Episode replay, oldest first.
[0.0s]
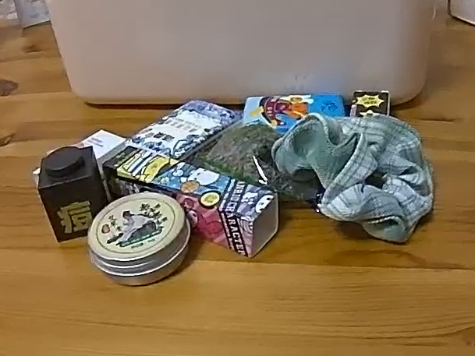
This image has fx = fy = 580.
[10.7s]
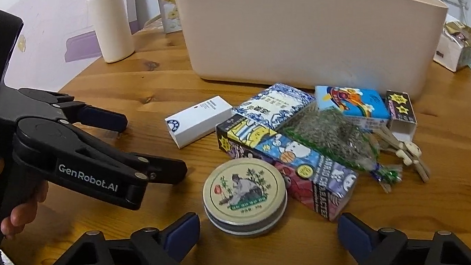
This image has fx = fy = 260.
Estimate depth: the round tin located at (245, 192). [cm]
About 15.9 centimetres.

